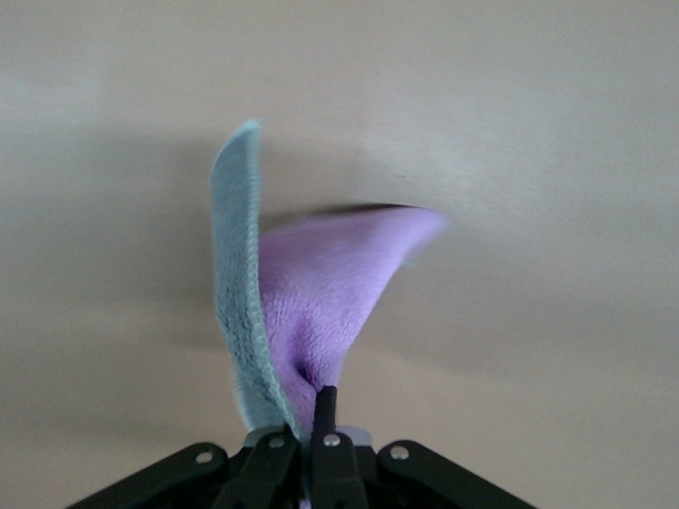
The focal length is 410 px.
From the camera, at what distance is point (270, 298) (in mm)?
173

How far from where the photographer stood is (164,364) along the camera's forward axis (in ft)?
1.16

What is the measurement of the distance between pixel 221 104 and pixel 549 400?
1.217 ft

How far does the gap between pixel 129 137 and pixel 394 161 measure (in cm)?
20.4

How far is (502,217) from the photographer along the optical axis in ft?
1.07

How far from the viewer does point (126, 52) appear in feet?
0.98

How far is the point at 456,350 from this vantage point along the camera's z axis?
13.83 inches

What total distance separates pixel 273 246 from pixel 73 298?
18.9cm

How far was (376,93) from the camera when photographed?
307mm

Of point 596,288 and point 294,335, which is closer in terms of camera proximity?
point 294,335

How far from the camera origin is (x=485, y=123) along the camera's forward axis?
1.024ft

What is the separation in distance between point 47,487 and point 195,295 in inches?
9.40

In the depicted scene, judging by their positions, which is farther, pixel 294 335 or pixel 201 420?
pixel 201 420

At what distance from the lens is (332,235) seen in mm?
301

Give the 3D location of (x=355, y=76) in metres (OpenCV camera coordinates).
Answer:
(0.010, -0.134, 0.305)

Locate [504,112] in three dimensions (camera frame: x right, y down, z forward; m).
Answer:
(0.123, -0.109, 0.310)

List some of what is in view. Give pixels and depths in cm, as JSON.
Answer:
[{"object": "towel", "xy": [318, 298], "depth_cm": 19.3}]

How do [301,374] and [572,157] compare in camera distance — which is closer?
[301,374]
